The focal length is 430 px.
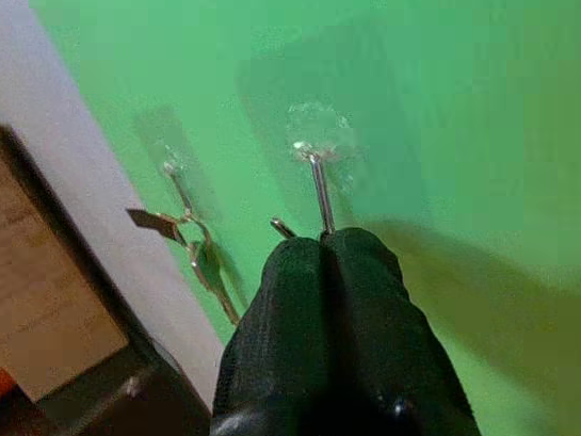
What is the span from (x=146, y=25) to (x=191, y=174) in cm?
6.2

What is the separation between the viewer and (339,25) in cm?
8.4

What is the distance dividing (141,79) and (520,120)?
5.68 inches

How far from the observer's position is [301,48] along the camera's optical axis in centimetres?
9.5

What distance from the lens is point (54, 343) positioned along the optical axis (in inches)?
25.22

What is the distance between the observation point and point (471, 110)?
73 millimetres

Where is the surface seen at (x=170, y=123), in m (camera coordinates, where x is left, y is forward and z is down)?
(0.048, 0.170, -0.038)

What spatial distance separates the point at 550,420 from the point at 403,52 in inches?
3.43

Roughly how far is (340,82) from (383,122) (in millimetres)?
13

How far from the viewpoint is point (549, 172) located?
0.069 m

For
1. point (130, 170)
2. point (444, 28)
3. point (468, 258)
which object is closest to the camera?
point (444, 28)

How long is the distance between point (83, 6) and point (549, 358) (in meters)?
0.200

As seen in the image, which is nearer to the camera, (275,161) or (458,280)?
(458,280)

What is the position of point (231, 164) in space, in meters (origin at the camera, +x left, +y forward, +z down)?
(0.020, 0.147, -0.018)

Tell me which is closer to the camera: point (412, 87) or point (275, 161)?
point (412, 87)

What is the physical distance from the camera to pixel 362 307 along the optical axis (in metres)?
0.071

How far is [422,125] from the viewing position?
0.082m

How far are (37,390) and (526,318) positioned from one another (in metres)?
0.745

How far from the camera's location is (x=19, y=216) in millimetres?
588

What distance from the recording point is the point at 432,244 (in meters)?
0.097

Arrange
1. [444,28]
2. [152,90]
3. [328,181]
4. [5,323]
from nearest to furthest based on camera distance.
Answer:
[444,28]
[328,181]
[152,90]
[5,323]

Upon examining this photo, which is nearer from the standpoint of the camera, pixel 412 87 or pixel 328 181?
pixel 412 87

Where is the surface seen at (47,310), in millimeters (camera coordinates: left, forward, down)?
(357, 627, 136)
